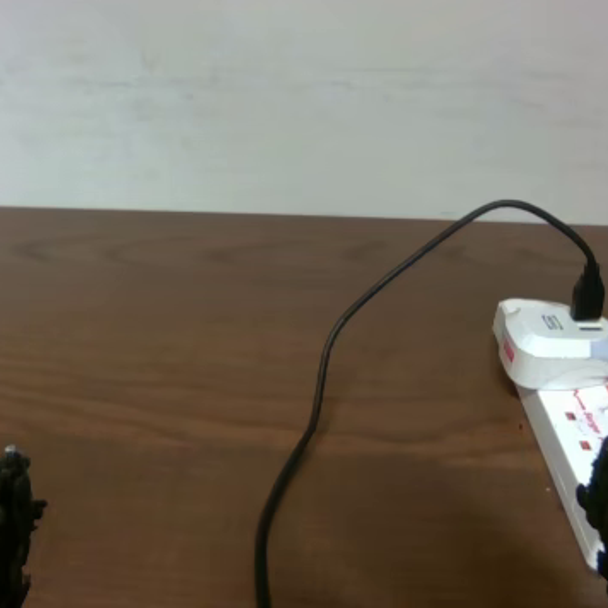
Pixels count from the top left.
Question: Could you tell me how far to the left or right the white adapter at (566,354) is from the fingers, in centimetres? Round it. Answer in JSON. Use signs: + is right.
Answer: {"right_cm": 15}

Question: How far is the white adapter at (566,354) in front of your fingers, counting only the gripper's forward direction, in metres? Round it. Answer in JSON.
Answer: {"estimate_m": 0.20}

